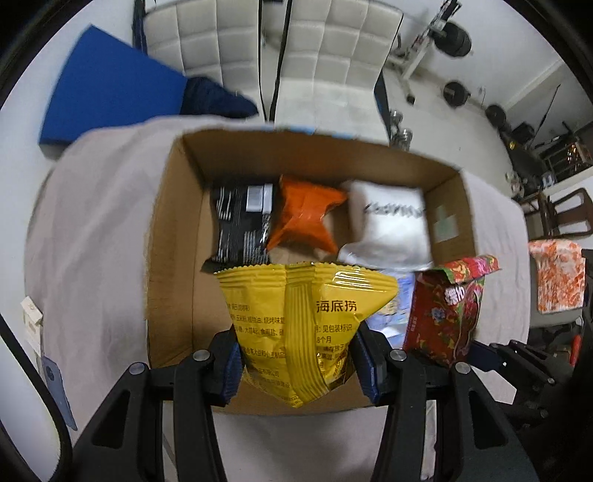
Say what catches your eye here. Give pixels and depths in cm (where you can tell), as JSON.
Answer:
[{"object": "cloth-covered table", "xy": [93, 223]}, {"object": "open cardboard box", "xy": [174, 237], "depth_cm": 19.8}, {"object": "orange packet", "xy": [304, 219], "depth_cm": 23.6}, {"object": "black packet", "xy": [237, 226], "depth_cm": 24.6}, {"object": "yellow snack bag", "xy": [304, 315], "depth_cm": 7.9}, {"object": "white packet", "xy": [389, 226], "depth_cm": 23.2}]

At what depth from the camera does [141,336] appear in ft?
0.736

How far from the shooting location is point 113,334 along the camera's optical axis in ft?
0.707

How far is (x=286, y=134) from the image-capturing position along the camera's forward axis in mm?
188

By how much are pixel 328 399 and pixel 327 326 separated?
5.47 inches

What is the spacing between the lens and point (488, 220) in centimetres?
33.9

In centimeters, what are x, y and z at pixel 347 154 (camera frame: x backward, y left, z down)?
(-21.7, -5.2, -10.0)

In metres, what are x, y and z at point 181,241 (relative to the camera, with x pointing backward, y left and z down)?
(-0.213, 0.119, -0.010)

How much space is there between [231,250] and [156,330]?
117 millimetres

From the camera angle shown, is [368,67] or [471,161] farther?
[471,161]

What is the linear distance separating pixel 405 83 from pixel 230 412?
82.95 inches

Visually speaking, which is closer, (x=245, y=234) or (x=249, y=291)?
(x=249, y=291)

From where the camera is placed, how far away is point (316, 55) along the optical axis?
584 mm

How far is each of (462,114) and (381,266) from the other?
7.623ft

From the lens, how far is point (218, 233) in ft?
0.865

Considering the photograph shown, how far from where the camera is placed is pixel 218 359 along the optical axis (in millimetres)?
72

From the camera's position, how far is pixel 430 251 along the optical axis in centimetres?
28.0

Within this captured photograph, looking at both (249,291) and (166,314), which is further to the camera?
(166,314)
